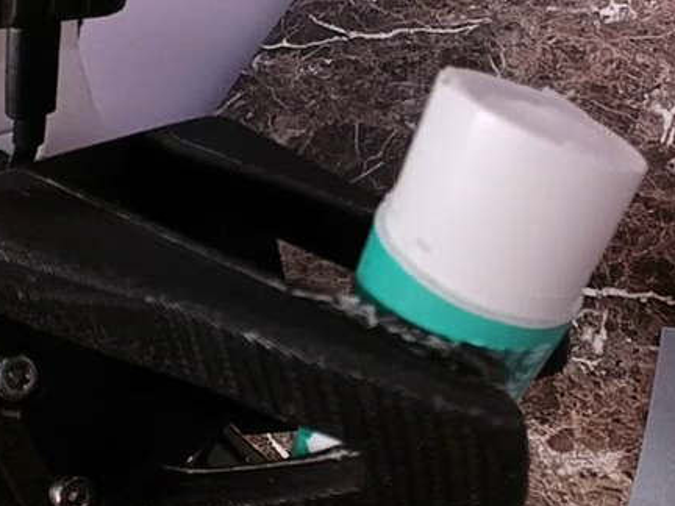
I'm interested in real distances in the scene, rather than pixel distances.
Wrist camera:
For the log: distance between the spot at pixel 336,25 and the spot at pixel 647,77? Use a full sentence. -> The distance separating the spot at pixel 336,25 and the spot at pixel 647,77 is roughly 340 millimetres.
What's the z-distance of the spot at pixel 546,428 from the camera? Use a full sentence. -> From where the picture was taken, the spot at pixel 546,428 is about 302 millimetres away.
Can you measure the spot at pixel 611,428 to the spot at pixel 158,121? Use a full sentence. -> Going straight from the spot at pixel 611,428 to the spot at pixel 158,121 covers 551 millimetres.
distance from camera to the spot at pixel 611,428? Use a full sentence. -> From the lens, the spot at pixel 611,428 is about 282 millimetres away.
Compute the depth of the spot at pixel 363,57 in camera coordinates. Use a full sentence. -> The z-distance from the camera to the spot at pixel 363,57 is 514 millimetres.
